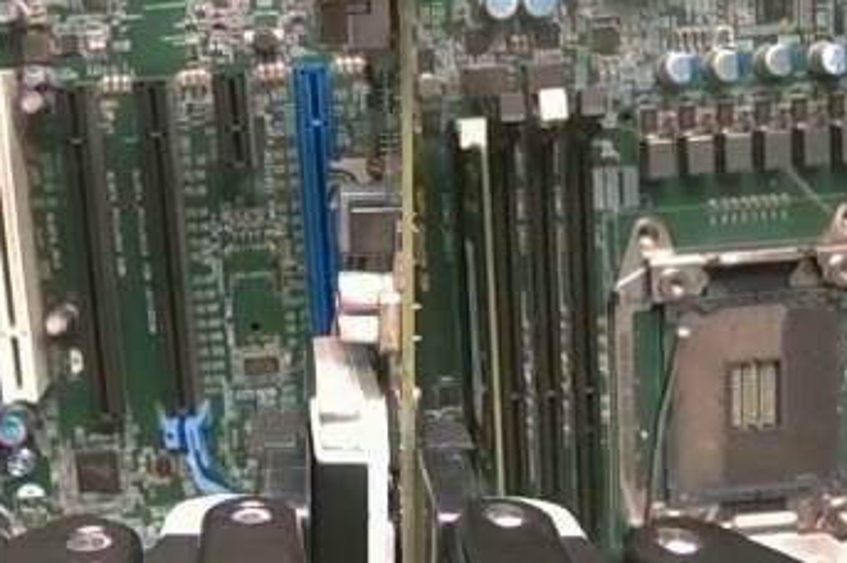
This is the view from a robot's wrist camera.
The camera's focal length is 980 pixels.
Any idea how wide the empty processor socket at (754, 393) is?
=> 0.048 metres
Who's farther from the camera here, the gpu at (354, 480) or the empty processor socket at (754, 393)?
=> the empty processor socket
How far is the motherboard at (700, 35) from where the picture was taken?
=> 0.256 metres
